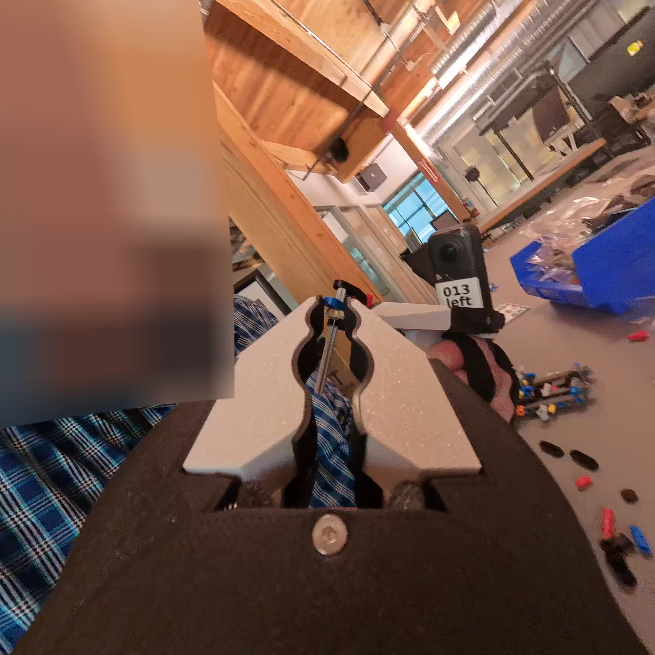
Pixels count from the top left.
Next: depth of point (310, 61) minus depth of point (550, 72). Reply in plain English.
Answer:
I'd say 5 ft.
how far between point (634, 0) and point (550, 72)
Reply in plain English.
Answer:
Just about 17 ft.
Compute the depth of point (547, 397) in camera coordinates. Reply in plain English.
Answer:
Close to 1 ft.
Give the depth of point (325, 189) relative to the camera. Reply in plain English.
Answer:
About 16 ft.
